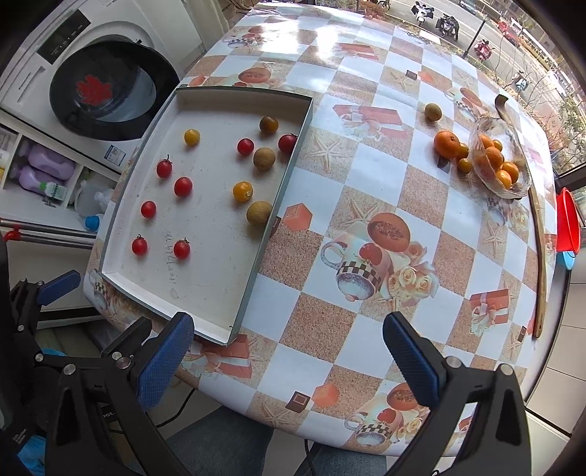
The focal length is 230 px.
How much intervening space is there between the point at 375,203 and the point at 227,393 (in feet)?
0.94

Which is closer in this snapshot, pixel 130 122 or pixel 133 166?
pixel 133 166

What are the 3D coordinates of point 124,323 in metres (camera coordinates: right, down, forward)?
(-0.230, 0.104, 0.245)

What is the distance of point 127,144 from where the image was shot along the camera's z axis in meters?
0.74

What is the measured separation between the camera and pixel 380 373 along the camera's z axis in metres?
0.22

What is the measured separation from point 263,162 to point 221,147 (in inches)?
2.90

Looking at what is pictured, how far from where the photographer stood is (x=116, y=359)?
6.2cm

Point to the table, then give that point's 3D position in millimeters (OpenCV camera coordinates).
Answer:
[366, 311], at (86, 67, 227)

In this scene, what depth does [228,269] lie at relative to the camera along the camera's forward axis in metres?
0.24

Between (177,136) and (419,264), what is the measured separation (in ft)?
1.18

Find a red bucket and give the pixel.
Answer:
(568, 220)

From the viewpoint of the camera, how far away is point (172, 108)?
0.26 metres

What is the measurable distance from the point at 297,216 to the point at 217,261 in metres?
0.10

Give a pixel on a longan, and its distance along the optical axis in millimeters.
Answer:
(433, 111), 221 millimeters

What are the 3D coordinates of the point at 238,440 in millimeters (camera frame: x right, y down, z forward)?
(-76, 300, 255)

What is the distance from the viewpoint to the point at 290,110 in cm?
25.0

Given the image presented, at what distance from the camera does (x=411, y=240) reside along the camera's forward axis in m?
0.23

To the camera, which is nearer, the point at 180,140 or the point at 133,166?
the point at 133,166

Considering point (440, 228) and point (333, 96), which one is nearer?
point (440, 228)

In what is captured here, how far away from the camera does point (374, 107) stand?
24.7 centimetres

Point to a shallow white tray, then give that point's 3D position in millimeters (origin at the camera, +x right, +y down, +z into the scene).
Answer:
(293, 154), at (6, -97, 214)
